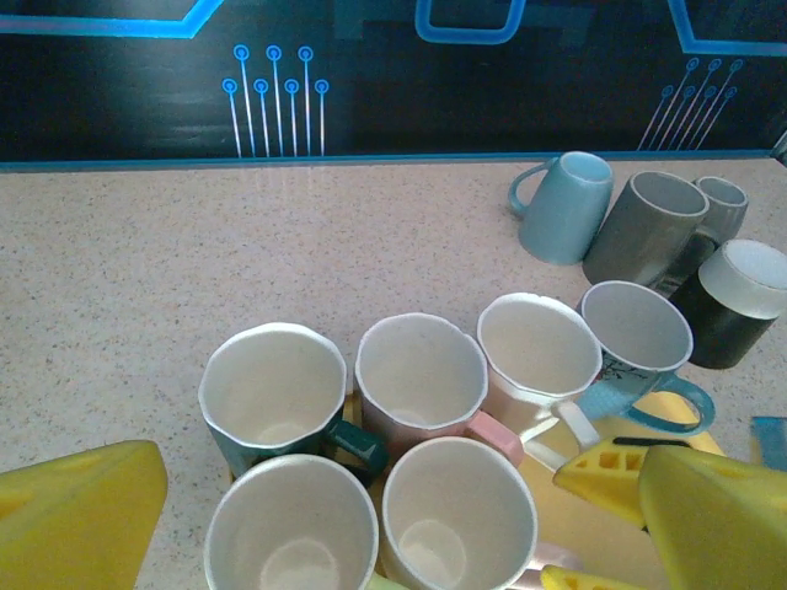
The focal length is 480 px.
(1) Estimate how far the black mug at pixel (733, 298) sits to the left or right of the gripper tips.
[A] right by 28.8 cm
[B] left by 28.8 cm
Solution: A
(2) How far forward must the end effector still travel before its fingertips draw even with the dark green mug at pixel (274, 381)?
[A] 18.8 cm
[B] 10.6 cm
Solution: A
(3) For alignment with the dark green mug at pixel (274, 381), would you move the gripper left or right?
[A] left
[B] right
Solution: A
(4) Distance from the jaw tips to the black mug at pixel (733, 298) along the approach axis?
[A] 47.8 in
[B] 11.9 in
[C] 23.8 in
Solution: B
